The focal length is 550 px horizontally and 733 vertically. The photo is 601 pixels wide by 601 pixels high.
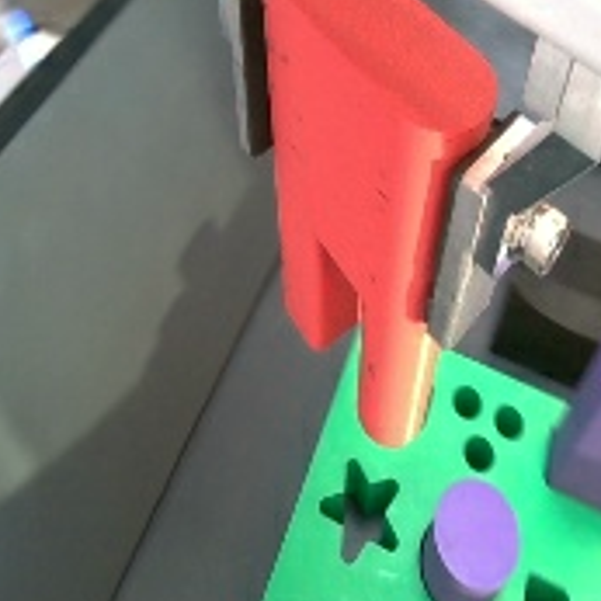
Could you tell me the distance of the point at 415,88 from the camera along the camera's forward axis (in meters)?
0.116

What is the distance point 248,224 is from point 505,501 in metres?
0.295

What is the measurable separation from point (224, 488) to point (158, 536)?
0.186ft

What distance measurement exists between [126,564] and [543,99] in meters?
0.393

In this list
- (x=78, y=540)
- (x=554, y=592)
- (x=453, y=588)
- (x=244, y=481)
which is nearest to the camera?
(x=453, y=588)

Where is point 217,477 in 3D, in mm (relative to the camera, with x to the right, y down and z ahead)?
(-67, 108, 440)

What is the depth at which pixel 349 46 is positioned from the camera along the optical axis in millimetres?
124

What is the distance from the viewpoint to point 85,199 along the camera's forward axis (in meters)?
0.412

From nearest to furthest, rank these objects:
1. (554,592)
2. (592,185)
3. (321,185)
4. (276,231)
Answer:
(321,185) → (554,592) → (276,231) → (592,185)

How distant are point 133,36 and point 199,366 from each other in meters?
0.210

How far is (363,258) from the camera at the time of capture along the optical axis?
0.147 metres

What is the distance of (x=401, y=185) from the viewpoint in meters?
0.121

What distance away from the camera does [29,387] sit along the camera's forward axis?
373 mm

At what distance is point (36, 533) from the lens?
36.6 cm

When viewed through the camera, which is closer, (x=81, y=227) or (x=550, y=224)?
(x=550, y=224)

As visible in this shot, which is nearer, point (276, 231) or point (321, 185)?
point (321, 185)

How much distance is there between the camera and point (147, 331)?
0.434m

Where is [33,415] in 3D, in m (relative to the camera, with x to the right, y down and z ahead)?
(-0.181, 0.059, 0.372)

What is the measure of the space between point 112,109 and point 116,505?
0.750 feet

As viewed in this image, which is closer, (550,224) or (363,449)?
(550,224)

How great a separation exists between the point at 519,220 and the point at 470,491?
24.1cm

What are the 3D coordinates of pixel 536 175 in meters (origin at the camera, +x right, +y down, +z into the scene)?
(0.044, -0.017, 0.100)

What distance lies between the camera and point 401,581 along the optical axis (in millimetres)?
348
